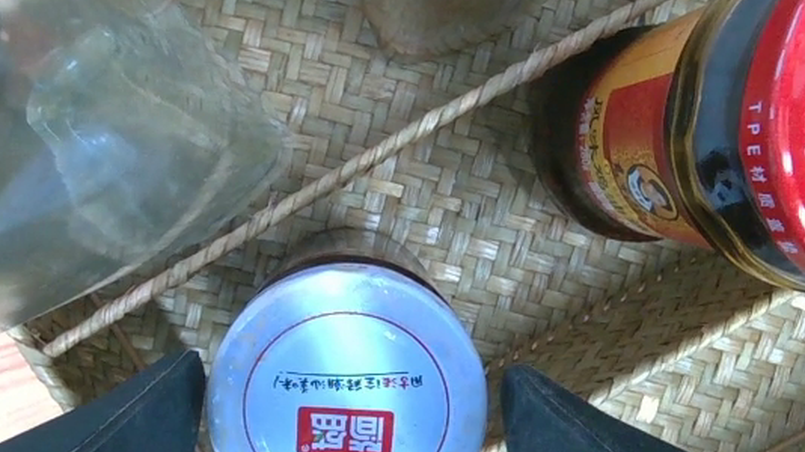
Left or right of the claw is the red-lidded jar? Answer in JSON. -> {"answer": "right"}
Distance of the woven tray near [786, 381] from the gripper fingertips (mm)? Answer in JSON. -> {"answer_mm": 186}
